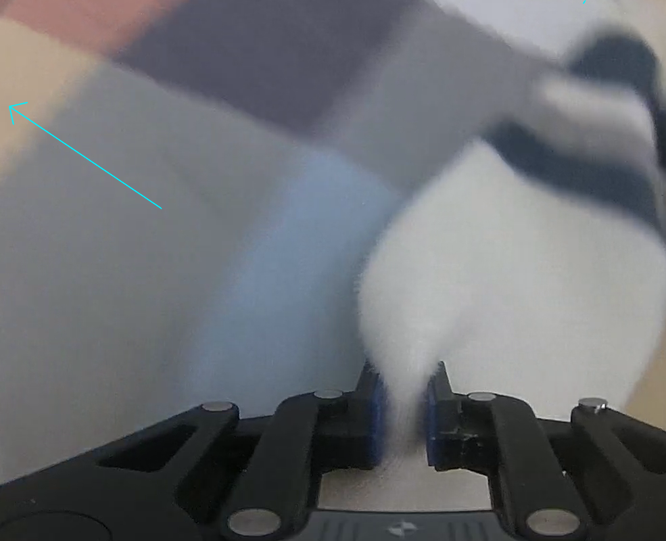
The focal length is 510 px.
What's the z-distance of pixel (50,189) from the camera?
247 mm

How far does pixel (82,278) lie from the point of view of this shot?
228 mm

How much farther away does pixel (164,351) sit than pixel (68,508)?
156 mm

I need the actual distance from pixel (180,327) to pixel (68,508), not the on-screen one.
165 mm

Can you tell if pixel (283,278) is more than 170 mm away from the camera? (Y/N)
Y

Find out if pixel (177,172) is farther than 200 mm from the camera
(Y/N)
Y

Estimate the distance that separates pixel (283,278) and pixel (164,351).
66 mm

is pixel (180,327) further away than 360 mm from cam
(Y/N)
N

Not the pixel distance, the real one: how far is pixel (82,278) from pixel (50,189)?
61 mm

